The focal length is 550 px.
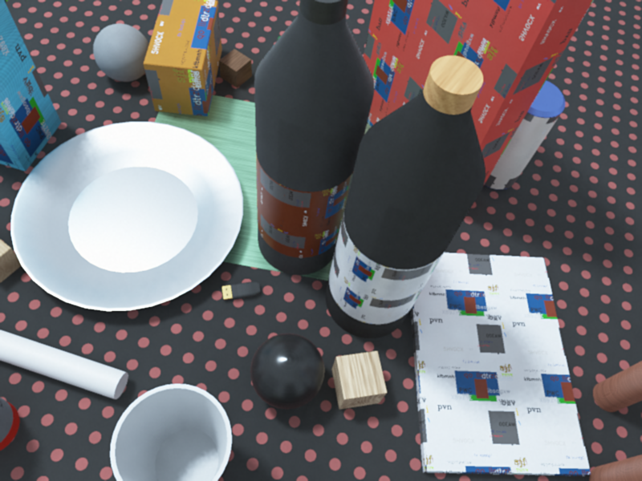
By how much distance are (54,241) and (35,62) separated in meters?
0.27

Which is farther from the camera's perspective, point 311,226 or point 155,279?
point 155,279

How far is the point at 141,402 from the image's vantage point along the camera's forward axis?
41.8 centimetres

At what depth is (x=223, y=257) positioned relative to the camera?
0.56 metres

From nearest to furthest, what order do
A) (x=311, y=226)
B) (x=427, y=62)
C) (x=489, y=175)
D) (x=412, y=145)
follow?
(x=412, y=145), (x=311, y=226), (x=427, y=62), (x=489, y=175)

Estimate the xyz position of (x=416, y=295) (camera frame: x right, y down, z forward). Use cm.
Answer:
(8.4, 4.9, 49.0)

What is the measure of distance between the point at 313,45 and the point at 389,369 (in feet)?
1.06

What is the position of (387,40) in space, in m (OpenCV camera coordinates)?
(0.070, -0.212, 0.587)

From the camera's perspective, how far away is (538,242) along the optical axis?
2.075ft

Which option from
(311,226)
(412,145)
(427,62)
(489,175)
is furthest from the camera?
(489,175)

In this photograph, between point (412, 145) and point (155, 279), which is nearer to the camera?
point (412, 145)

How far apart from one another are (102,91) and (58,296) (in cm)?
28.6

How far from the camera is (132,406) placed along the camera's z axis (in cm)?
41.3

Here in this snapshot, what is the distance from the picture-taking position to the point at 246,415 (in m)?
0.51

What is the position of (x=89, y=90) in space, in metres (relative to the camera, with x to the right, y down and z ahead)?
(-0.286, -0.186, 0.685)

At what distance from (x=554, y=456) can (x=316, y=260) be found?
0.29 metres

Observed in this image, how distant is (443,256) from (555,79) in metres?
0.35

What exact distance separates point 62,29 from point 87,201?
285 millimetres

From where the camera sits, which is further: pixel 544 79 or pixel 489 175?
pixel 489 175

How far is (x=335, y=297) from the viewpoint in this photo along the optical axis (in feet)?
1.73

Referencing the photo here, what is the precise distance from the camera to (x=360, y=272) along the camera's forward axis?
0.45 m

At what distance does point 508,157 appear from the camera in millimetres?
609

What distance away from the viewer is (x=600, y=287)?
61.1 centimetres
